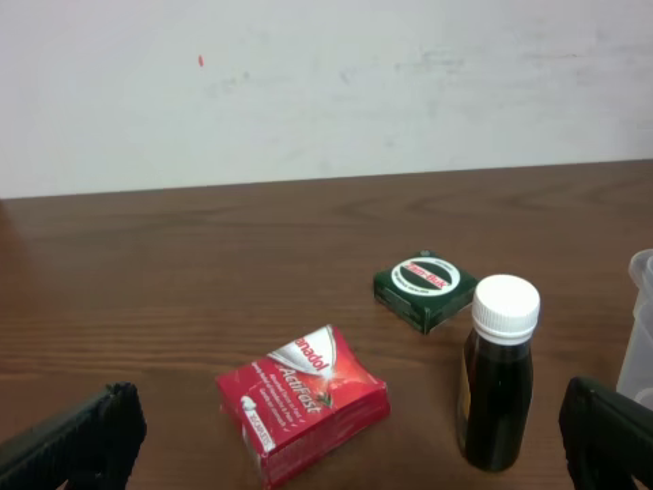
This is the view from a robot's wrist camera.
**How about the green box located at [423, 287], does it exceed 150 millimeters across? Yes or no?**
No.

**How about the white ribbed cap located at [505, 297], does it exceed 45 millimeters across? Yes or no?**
No.

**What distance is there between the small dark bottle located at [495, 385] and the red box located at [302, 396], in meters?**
0.111

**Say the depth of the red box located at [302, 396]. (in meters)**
0.263

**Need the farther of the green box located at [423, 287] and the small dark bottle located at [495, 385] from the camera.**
green box

